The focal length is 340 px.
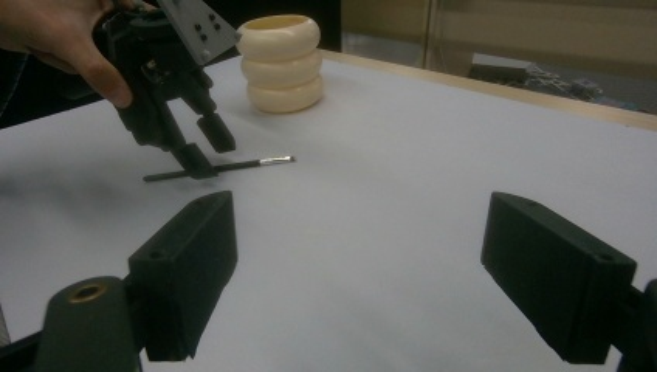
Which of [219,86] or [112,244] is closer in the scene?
[112,244]

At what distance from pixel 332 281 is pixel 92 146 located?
1.119 feet

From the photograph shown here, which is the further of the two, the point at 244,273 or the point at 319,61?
the point at 319,61

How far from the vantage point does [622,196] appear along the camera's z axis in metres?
0.269

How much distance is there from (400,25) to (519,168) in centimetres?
121.7

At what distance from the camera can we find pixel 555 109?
427 mm

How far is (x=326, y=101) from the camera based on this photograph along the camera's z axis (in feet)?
1.466

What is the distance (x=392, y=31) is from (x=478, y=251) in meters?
1.340

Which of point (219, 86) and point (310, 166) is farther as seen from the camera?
point (219, 86)

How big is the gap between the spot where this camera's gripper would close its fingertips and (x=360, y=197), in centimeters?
17.8

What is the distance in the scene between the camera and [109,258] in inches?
9.96

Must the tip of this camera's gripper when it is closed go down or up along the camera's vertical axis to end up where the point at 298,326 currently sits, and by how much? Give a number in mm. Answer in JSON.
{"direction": "down", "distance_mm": 77}

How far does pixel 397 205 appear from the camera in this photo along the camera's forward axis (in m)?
0.279

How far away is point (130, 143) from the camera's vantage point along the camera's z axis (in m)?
0.391

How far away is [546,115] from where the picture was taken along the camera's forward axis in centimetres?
37.9

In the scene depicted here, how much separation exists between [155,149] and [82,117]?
16.9cm

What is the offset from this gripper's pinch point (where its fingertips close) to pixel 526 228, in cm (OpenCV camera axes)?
(4.1, 0.4, -2.9)

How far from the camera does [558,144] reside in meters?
0.331

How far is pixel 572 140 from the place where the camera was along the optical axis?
0.336m

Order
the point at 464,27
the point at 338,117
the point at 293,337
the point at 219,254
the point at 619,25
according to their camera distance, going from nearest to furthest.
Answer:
the point at 219,254 < the point at 293,337 < the point at 338,117 < the point at 619,25 < the point at 464,27

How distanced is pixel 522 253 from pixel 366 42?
5.099 ft

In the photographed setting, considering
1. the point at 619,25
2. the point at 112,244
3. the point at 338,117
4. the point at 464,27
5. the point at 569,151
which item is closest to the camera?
the point at 112,244

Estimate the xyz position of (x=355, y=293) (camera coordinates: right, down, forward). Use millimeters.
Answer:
(18, 69, 216)

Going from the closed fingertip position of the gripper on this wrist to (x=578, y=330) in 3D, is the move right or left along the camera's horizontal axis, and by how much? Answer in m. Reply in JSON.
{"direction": "right", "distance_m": 0.044}

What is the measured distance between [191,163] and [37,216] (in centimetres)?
14.4

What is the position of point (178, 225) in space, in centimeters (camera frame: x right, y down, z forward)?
(-3.3, 0.9, 7.5)

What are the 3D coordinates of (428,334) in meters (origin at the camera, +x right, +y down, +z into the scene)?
(0.057, 0.085, 0.191)
